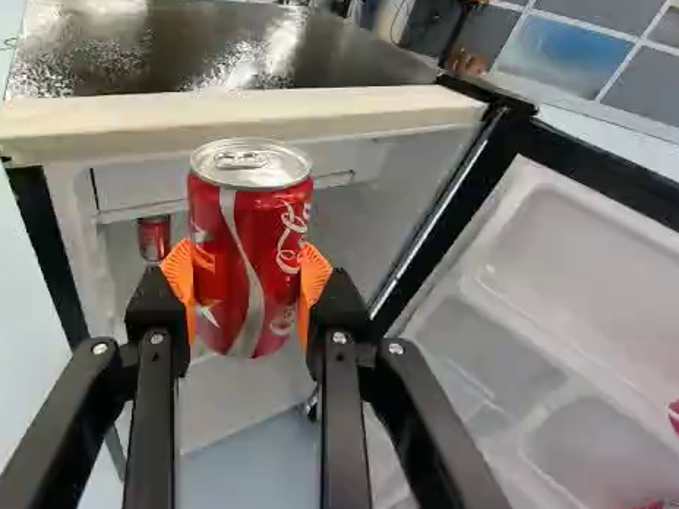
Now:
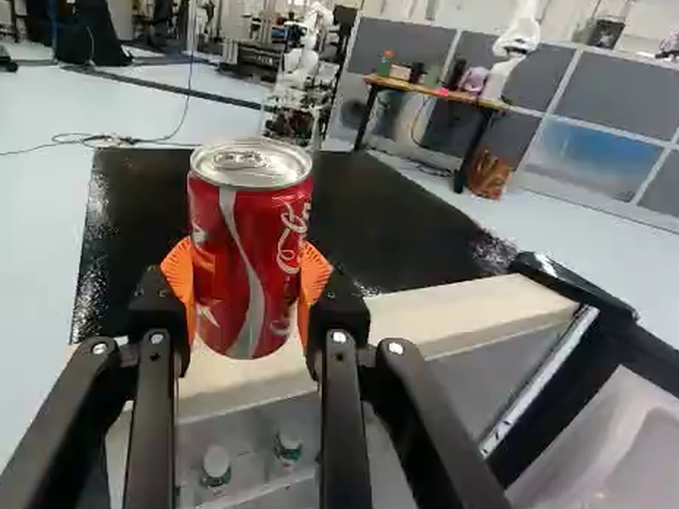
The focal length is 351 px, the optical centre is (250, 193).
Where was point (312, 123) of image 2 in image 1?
hidden
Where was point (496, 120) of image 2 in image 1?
[476, 15]
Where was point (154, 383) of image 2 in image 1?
on the gripper
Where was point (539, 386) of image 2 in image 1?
[451, 194]
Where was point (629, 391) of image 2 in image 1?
[522, 174]
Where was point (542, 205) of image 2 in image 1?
hidden
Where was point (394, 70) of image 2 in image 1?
out of view
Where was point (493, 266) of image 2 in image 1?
[419, 82]
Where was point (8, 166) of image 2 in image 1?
out of view
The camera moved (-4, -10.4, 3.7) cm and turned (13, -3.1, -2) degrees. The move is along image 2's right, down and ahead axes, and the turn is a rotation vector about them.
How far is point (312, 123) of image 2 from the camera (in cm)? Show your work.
In image 1: hidden, so can't triangulate
Depth ≈ 294.7 cm
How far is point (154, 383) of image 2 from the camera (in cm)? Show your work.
In image 1: it moves with the camera, so can't triangulate
Depth ≈ 11.0 cm
